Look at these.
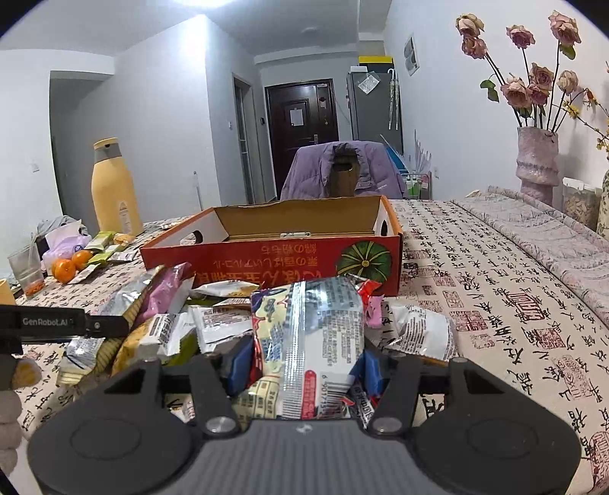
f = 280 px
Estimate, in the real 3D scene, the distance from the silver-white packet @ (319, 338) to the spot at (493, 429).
Approximately 0.3 feet.

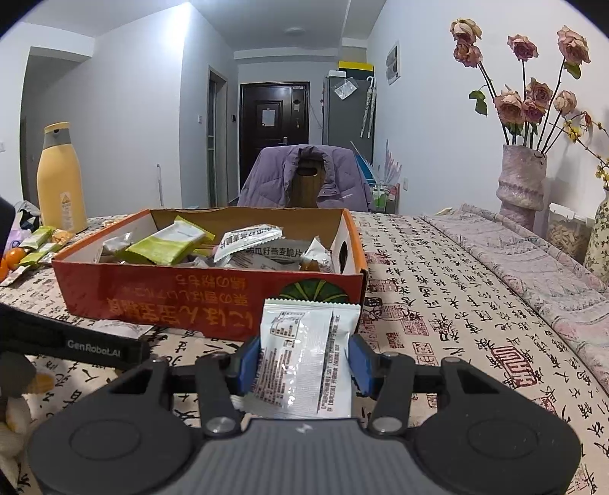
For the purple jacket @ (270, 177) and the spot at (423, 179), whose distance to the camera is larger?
The spot at (423, 179), by depth.

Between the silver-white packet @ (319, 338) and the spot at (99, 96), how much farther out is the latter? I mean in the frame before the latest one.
The spot at (99, 96) sits 7.2 feet further back.

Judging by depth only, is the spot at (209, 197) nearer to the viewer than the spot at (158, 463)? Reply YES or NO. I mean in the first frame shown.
NO.

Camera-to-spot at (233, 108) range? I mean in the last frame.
12.7 feet.

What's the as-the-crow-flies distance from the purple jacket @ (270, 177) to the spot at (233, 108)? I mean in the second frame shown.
11.9 feet or so.

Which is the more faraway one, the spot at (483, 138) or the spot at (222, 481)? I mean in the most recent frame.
I'd go with the spot at (483, 138).

